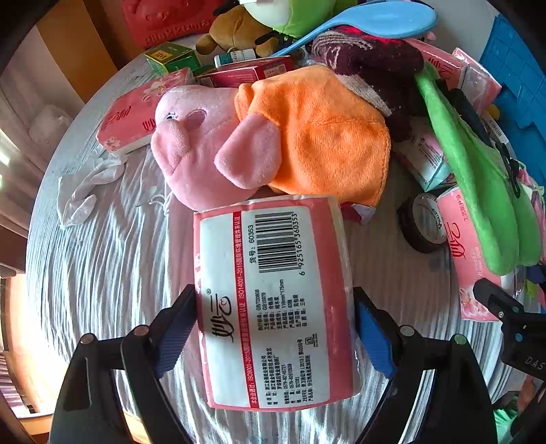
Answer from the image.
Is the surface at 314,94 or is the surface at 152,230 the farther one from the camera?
The surface at 152,230
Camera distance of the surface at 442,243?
6.4 in
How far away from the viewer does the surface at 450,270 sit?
6.0 in
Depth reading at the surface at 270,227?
4.2 in
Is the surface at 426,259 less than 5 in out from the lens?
No
